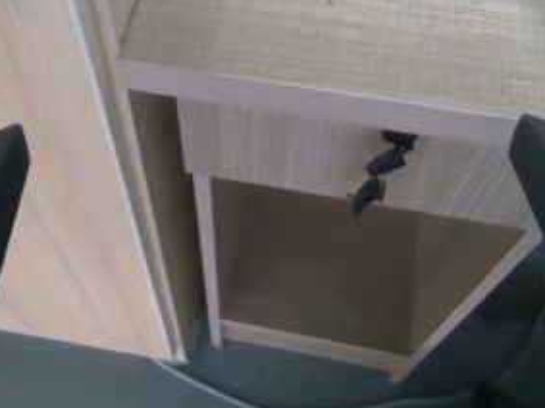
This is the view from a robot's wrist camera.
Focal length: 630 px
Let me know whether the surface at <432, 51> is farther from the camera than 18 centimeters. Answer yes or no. Yes.
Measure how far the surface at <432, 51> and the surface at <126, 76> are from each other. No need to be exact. About 19 centimeters apart.
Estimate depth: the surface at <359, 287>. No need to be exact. 93 centimeters from the camera.
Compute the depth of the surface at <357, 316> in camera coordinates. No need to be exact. I'd say 91 centimeters.
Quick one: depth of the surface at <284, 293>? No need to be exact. 92 centimeters or so.
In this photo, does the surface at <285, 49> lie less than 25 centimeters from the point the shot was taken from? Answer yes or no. No.
